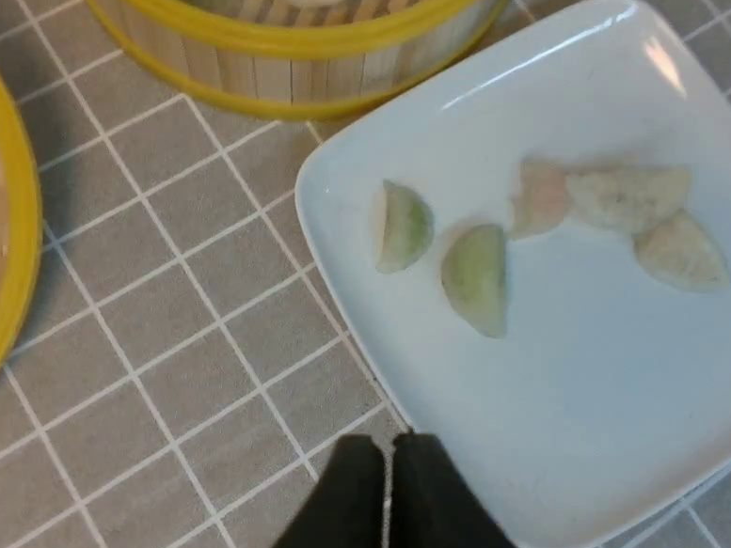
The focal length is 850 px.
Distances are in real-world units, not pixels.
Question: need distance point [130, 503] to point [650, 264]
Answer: 11.1 inches

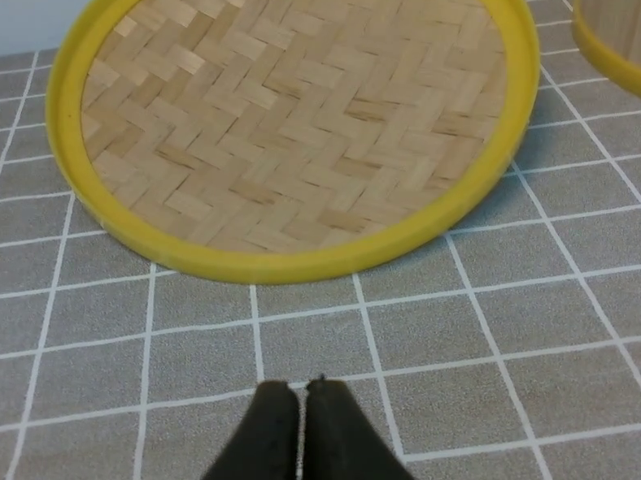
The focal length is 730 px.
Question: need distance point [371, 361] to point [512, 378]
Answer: 2.2 inches

